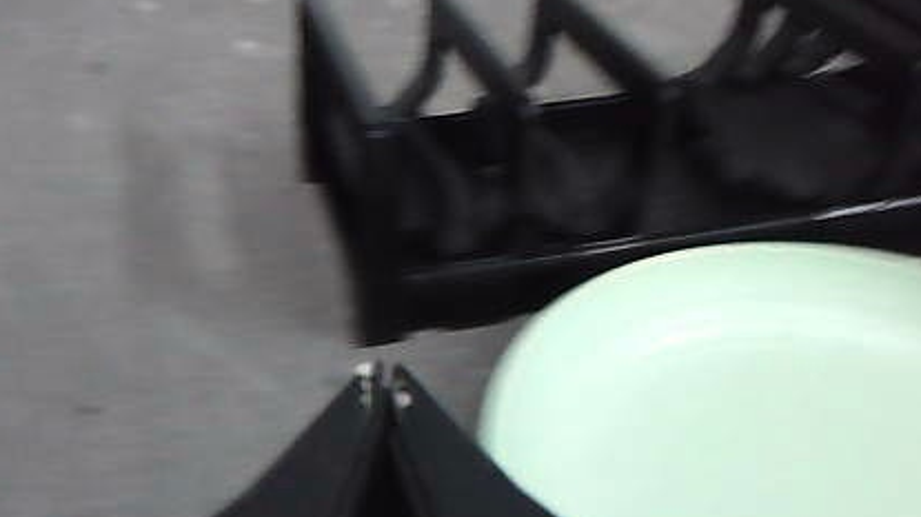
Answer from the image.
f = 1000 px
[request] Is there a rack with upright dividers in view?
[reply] Yes, there is.
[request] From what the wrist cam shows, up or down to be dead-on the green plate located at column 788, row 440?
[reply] Per the wrist feed, pointing the jaws at the green plate located at column 788, row 440 needs a move down.
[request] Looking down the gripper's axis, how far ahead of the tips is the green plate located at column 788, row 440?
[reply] In the pointing direction, the distance still to close between the jaws and the green plate located at column 788, row 440 is 13.3 centimetres.
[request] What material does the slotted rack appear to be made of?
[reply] The rack appears to be made of plastic.
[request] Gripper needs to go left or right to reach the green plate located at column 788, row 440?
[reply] Measured against the claw, the green plate located at column 788, row 440 lies right.
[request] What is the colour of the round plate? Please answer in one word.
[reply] Green
